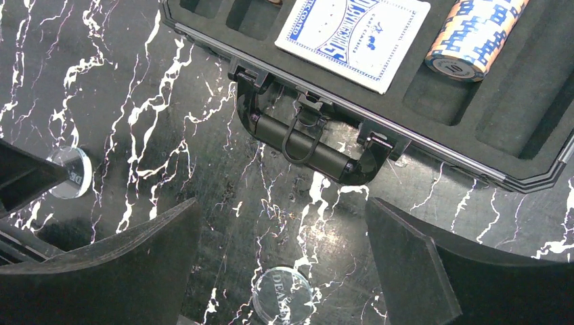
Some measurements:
what is distance between the blue deck at (x=351, y=34) and the case handle at (x=305, y=139)
Report lengths in metres. Approximately 0.089 m
How far away from the viewer does the case handle at (x=305, y=139) sit? Report lengths in metres. Approximately 0.253 m
Is pixel (x=522, y=126) nearer to the camera than pixel (x=250, y=206), or the other way round? Pixel (x=522, y=126)
Say which is nearer to the lens: pixel (x=256, y=190) or the blue deck at (x=351, y=34). The blue deck at (x=351, y=34)
Which has the lower depth value, pixel (x=558, y=14) or pixel (x=250, y=259)? Pixel (x=558, y=14)
